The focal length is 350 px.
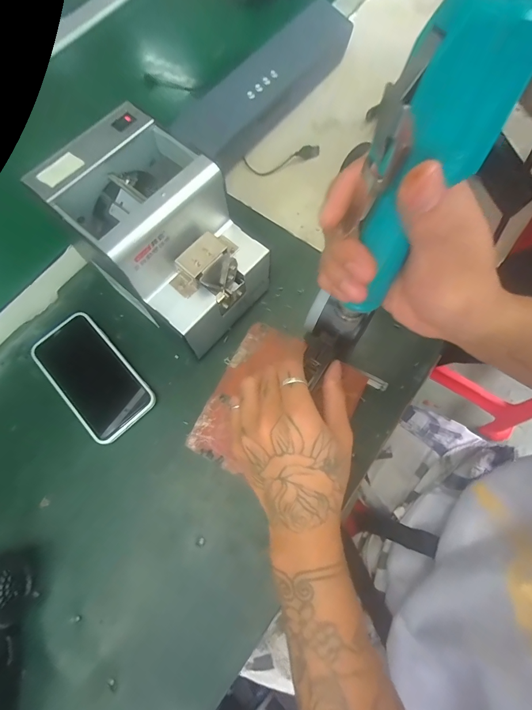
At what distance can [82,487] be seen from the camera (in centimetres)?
34.7

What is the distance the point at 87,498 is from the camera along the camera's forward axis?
13.62 inches

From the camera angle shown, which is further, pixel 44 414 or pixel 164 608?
pixel 44 414

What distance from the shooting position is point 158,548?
1.103 ft

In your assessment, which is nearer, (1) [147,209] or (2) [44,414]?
(1) [147,209]

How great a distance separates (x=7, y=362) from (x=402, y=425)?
536mm

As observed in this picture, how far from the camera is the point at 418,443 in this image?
52.0 centimetres

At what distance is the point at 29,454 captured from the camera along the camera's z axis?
1.221ft

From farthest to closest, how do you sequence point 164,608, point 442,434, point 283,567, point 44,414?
point 442,434 → point 44,414 → point 164,608 → point 283,567

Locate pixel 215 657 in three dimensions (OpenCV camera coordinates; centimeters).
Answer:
(-4.5, 26.8, 30.7)

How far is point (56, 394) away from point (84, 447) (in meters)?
0.069

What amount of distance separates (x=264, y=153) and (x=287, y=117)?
0.072 m

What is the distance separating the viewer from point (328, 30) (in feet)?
1.622

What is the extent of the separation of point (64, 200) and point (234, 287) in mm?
168

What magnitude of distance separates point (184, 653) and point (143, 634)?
0.134 ft

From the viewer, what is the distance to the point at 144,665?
1.001 feet

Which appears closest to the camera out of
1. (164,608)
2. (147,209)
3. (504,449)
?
(147,209)

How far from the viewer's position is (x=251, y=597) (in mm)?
322

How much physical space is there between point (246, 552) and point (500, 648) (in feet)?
0.685

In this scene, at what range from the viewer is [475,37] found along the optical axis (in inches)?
4.69

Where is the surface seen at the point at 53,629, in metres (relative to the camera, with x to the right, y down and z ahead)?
(-0.195, 0.252, 0.318)

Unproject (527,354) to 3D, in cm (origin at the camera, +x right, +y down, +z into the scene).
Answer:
(19.1, -0.1, 25.3)

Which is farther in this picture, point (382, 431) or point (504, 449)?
point (504, 449)
